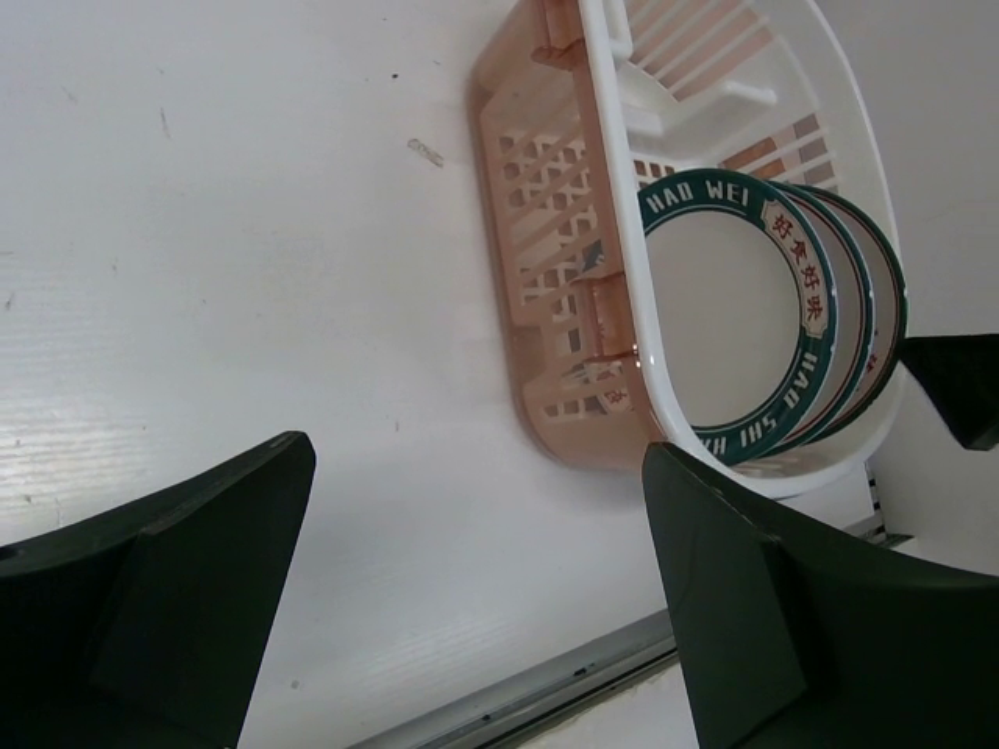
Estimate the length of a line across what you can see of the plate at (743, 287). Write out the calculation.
Actual size ≈ 17.4 cm
Opposite edges: (723, 171), (772, 449)
Size in the image = sqrt((772 - 723)^2 + (449 - 171)^2) = 282 px
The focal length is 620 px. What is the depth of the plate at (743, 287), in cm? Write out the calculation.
Depth = focal length * actual size / size in the image = 620 * 17.4 / 282 = 38.3 cm
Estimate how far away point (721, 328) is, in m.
0.401
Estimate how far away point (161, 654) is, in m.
0.087
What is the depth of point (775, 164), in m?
0.564
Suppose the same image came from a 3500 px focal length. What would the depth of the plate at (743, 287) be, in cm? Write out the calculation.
Depth = focal length * actual size / size in the image = 3500 * 17.4 / 282 = 216.0 cm
